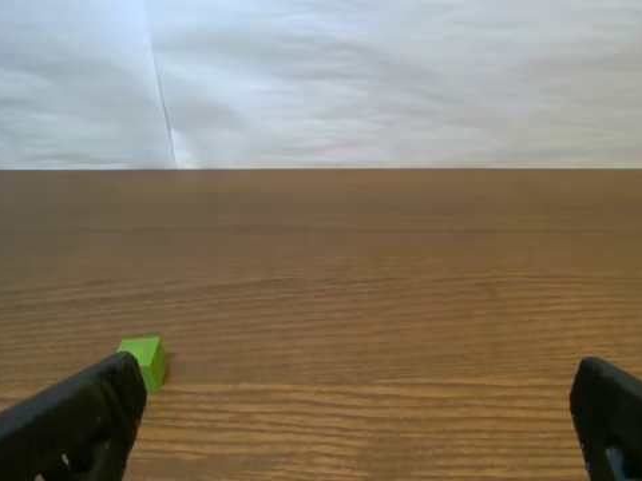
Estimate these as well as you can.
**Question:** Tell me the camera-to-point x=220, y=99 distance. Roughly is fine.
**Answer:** 59 cm

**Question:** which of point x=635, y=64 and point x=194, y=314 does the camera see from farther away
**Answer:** point x=635, y=64

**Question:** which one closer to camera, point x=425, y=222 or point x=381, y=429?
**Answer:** point x=381, y=429

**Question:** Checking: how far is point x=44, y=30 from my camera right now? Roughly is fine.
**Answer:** 56 cm

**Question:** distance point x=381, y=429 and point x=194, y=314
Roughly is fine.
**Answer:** 19 cm

